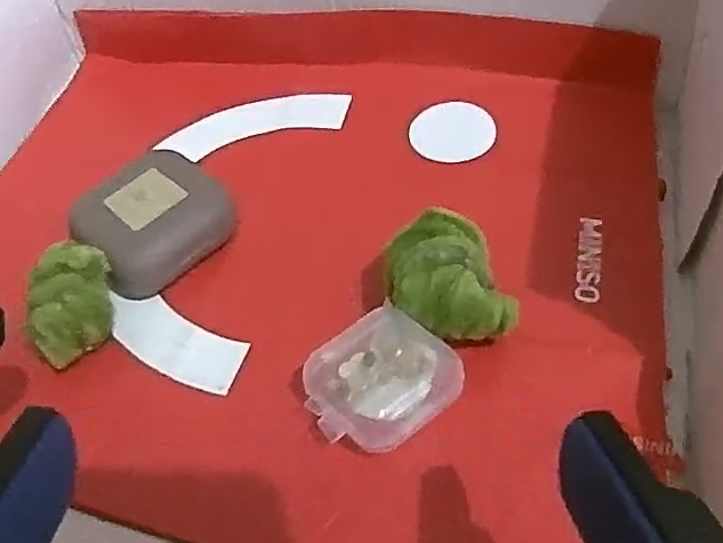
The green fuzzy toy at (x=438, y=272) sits 18.4cm from the camera.
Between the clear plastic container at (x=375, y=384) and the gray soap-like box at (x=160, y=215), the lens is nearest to the clear plastic container.
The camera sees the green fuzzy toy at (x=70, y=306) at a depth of 19.2cm.
